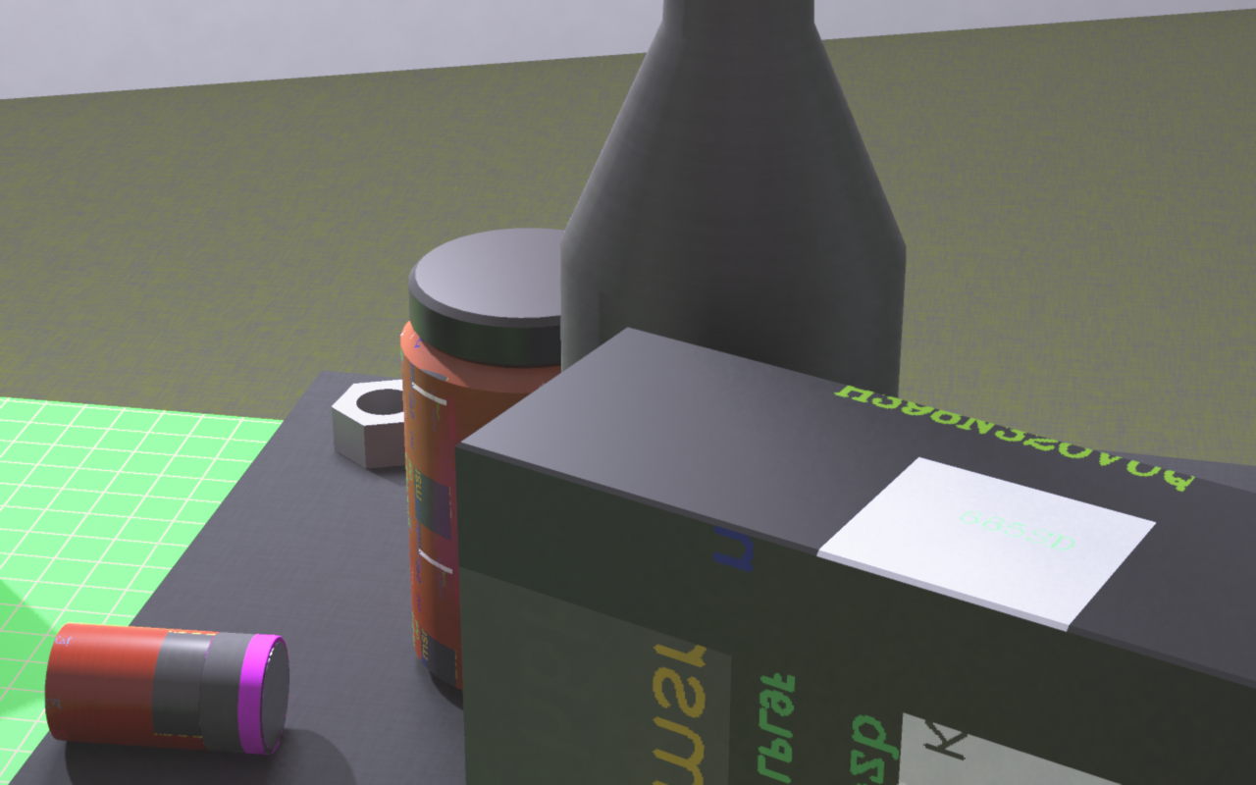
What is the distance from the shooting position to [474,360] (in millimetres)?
657

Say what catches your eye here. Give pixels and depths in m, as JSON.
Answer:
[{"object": "battery", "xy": [167, 688], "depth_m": 0.669}]

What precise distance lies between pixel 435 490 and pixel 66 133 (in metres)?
3.16

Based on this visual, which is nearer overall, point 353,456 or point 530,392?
point 530,392

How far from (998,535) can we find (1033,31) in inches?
151.56

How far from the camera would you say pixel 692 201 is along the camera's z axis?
0.50 m

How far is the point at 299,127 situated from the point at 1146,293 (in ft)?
4.34

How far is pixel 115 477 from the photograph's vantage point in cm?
83.1

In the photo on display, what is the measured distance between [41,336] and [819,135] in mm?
2675

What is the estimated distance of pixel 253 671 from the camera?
0.67 m

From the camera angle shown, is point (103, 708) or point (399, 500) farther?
point (399, 500)

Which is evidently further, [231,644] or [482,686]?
[231,644]

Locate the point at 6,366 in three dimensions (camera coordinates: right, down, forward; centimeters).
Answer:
(-75.9, -3.2, 299.1)

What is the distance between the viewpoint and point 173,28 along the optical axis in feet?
12.64

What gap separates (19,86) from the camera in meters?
3.84

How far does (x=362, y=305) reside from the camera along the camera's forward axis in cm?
315.3

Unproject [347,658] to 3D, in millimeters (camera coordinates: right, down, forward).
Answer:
(-83, 79, 730)

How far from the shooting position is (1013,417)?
9.436 ft
